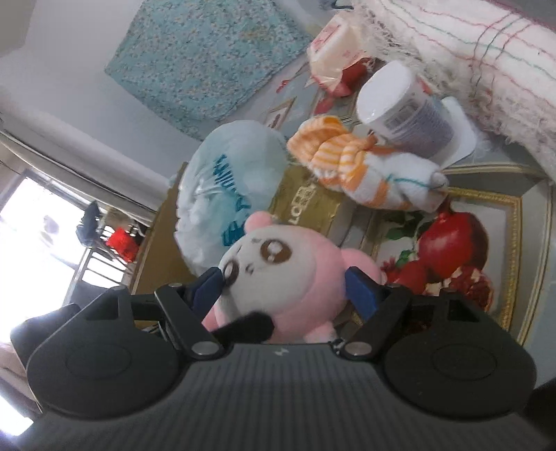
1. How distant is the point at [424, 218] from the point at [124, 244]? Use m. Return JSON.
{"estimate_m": 2.344}
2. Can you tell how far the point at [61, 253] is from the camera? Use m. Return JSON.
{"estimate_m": 1.973}
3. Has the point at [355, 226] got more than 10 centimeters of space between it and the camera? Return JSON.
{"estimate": true}
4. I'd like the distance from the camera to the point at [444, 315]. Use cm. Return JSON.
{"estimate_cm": 6.6}
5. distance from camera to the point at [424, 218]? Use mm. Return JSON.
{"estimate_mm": 165}
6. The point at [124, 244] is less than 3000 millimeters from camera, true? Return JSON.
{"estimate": true}
